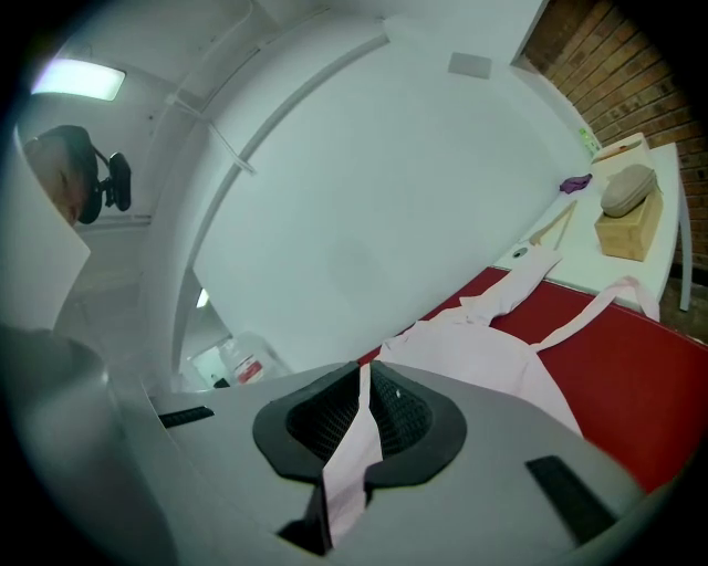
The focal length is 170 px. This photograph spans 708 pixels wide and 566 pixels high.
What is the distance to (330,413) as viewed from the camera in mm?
71

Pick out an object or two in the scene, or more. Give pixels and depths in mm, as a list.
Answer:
- robe (488,355): 296 mm

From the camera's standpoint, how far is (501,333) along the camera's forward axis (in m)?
0.306

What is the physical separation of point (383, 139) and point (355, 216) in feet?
1.276

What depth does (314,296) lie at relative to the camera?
0.842 m

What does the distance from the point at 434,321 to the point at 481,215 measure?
1.640 ft

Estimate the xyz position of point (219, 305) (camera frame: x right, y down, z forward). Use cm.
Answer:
(-109.5, 19.0, 105.5)

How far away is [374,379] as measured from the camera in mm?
91

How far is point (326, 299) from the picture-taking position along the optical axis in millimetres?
829

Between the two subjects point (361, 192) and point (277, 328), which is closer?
point (361, 192)

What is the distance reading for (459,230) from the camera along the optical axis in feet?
2.089

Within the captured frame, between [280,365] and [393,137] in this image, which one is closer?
[393,137]

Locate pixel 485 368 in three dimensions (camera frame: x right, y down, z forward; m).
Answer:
(0.256, 0.182, 0.276)

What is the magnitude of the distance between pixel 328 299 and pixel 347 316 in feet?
0.440

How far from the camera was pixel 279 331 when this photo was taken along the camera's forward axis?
94.6 cm

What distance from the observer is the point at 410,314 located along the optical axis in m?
0.750

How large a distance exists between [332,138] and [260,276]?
84.9 centimetres

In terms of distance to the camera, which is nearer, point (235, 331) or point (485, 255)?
point (485, 255)
